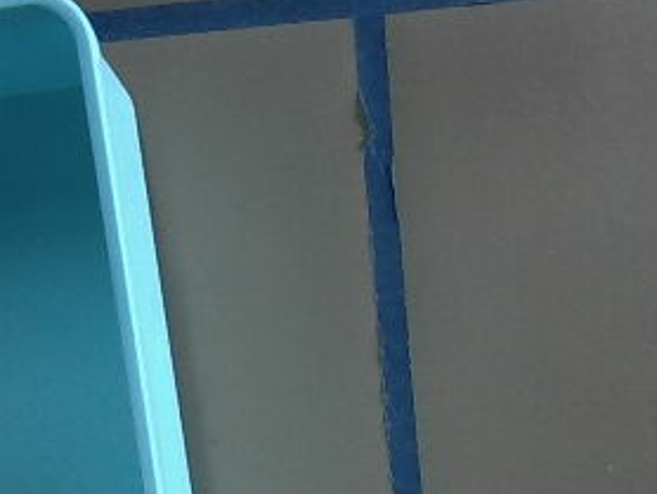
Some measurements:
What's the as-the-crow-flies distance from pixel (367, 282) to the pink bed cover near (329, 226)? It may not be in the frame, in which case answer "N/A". N/A
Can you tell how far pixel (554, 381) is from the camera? 0.362 metres
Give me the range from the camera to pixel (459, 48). 0.357 metres
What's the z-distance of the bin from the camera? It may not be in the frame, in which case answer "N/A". 0.270 metres
